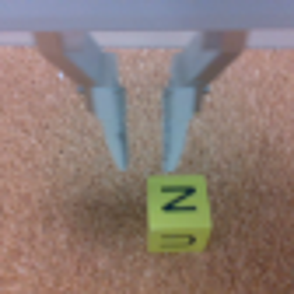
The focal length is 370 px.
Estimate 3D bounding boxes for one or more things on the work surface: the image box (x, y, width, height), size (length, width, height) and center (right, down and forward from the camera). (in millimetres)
yellow-green letter cube: [147, 175, 67, 77]; [36, 36, 34]; [18, 42, 224] mm

